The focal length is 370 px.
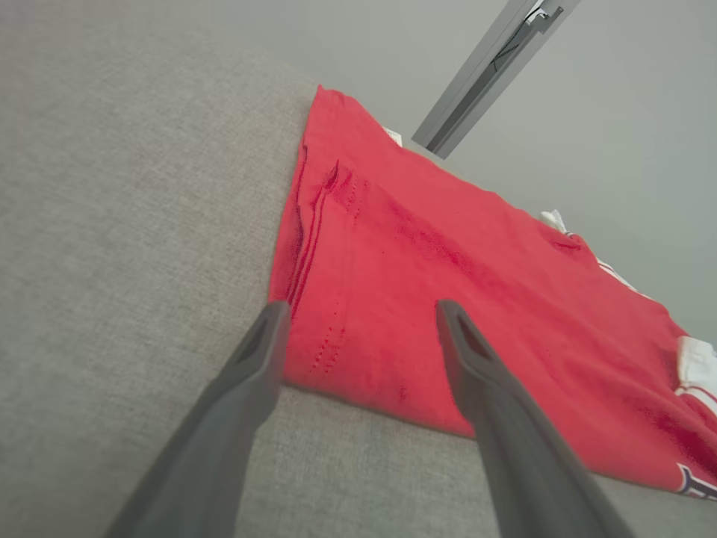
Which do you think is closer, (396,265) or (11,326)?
(11,326)

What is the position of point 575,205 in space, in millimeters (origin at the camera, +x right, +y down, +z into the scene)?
(377, -111, 628)

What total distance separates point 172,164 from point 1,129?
55 mm

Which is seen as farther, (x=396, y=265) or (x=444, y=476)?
(x=396, y=265)

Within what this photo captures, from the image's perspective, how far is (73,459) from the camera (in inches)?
3.36

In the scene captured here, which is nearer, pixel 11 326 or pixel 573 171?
pixel 11 326

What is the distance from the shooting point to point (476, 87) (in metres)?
0.522

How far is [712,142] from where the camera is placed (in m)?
0.513

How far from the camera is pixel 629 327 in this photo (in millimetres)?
266

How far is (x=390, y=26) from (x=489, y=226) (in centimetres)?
37.7

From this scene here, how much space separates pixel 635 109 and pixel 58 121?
65.4cm

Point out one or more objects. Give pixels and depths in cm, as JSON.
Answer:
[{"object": "grey fabric-covered worktop", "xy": [79, 225], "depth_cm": 11.7}, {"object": "grey metal post", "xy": [489, 75], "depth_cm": 51.0}]

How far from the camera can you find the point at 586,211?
2.076 feet

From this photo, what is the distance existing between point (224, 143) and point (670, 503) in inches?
11.23

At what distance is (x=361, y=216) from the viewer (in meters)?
0.177

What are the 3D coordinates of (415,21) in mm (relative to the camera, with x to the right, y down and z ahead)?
(75, -326, 471)

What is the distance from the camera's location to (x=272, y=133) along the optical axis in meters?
0.201

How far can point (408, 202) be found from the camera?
209mm
